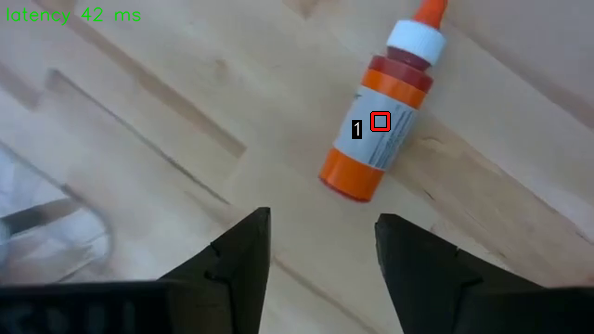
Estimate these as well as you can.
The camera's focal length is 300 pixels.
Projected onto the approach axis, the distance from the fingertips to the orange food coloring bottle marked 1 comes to 2.3 inches.
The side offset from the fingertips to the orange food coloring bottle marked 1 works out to 1.2 inches to the right.
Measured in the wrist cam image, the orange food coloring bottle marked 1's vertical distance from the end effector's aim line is 1.0 inches up.
